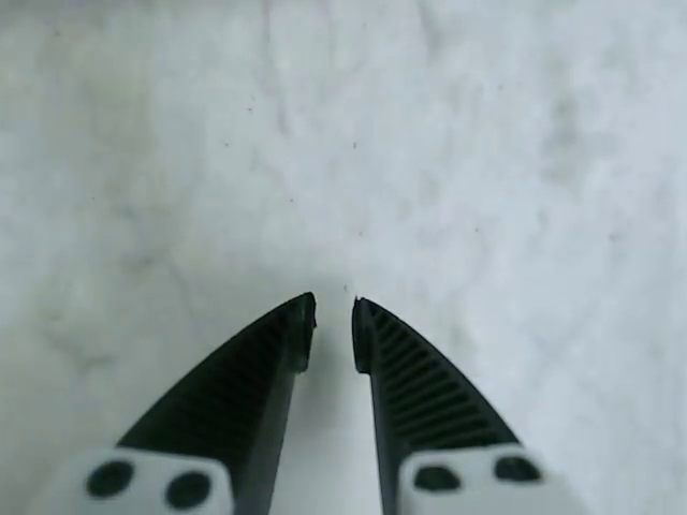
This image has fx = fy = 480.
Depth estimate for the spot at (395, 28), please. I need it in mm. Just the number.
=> 165
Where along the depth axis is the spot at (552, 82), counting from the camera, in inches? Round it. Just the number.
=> 6
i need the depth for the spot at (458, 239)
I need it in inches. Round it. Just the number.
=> 6
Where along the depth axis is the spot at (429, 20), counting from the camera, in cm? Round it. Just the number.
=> 17
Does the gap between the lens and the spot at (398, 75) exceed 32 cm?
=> No
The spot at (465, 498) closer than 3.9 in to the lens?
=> Yes
